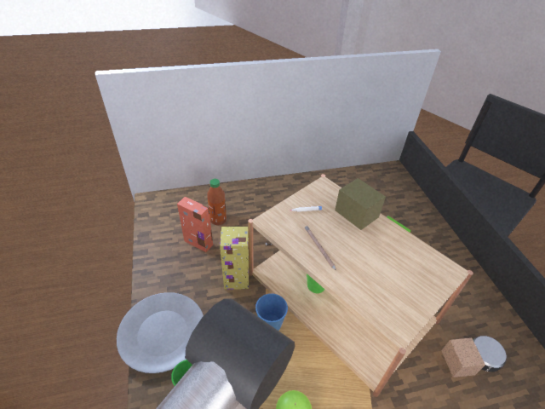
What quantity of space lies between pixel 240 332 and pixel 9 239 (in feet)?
7.255

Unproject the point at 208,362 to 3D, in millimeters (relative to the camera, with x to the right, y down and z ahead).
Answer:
(-83, 203, 482)

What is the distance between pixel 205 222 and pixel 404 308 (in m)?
0.597

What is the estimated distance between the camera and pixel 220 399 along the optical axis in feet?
1.511

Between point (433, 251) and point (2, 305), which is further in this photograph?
point (2, 305)

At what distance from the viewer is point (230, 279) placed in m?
1.066

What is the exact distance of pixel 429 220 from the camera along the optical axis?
1331mm

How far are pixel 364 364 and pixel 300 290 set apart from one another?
25.7 centimetres

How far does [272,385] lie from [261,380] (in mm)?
73

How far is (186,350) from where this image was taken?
50.0cm

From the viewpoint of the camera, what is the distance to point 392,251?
91.9 cm

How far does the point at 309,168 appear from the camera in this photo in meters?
1.493

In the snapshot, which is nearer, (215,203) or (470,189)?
(215,203)

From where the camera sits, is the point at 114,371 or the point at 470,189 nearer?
the point at 114,371

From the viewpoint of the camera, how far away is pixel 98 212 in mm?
2323

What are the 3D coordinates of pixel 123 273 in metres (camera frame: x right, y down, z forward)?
(-0.796, 0.372, 2.007)

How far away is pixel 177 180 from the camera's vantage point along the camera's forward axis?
4.532ft
